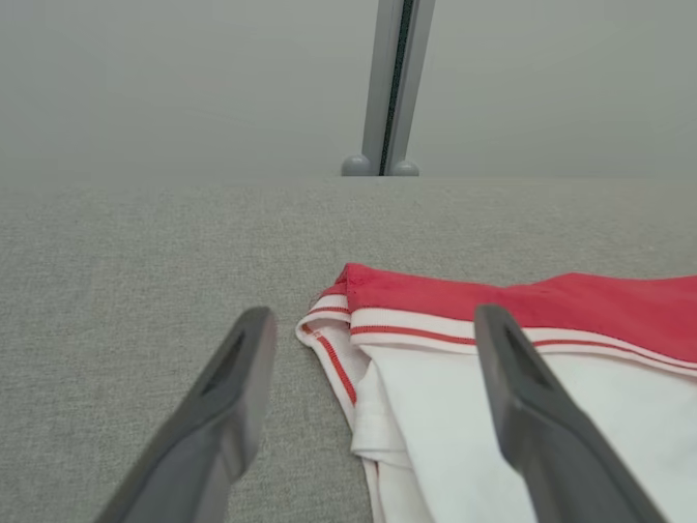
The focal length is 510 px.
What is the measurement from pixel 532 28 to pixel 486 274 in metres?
0.49

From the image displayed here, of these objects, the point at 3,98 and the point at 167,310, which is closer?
the point at 167,310

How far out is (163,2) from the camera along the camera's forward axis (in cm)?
57.2

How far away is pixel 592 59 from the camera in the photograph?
67.6 cm

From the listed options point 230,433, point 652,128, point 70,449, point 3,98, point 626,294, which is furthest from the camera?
point 652,128

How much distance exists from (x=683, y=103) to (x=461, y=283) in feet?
2.31

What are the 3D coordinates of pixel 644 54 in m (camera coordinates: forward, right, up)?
(0.681, 0.414, 0.291)

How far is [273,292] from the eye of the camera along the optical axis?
0.26 metres

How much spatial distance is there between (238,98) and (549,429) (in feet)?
2.10

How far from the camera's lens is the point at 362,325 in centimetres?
21.4

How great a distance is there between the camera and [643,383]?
20.3 cm

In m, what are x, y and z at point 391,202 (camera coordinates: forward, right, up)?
(0.362, 0.032, 0.042)

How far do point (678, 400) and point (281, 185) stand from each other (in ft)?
0.91

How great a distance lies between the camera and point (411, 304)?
0.23 meters

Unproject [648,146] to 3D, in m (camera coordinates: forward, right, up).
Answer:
(0.776, 0.481, 0.185)

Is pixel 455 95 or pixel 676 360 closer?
pixel 676 360

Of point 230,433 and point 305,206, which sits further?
point 305,206

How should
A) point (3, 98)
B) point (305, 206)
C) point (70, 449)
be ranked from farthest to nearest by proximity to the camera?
point (3, 98) → point (305, 206) → point (70, 449)

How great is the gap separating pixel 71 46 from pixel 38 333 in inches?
18.63

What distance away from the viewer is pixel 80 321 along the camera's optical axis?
0.781 feet

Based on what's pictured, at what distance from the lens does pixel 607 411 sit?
19.4 centimetres

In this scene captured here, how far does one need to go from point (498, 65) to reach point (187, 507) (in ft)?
2.31

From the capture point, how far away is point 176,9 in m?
0.58
